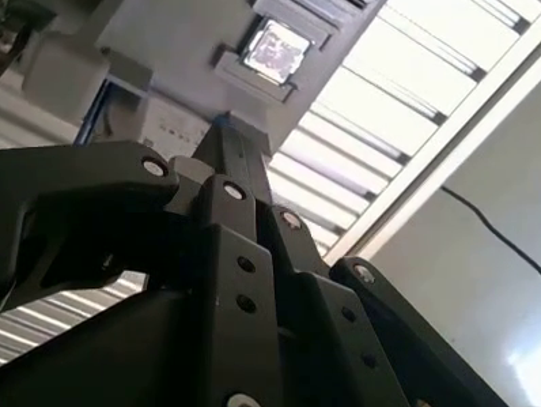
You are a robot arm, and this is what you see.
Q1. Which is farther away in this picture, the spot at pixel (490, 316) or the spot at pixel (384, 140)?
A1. The spot at pixel (490, 316)

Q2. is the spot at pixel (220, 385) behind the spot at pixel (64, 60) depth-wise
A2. No

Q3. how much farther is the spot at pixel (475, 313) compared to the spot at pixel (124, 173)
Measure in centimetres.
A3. 135.7 cm

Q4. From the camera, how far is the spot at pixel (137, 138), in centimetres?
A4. 30.1 cm

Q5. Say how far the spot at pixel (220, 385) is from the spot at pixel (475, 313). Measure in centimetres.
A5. 151.1 cm

